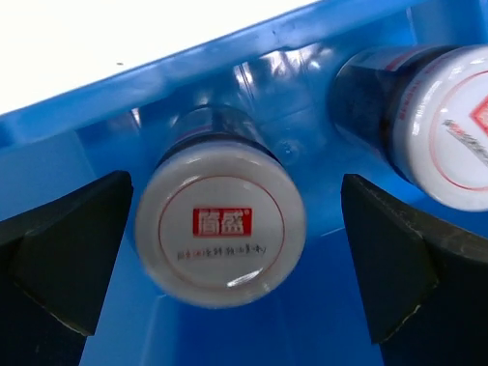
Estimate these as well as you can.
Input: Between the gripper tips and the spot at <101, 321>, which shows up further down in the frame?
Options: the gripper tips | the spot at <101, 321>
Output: the spot at <101, 321>
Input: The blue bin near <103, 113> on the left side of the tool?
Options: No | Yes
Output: Yes
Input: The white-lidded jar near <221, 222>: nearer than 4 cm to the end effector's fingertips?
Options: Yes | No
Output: Yes
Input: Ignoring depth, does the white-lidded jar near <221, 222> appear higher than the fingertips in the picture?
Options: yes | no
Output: no
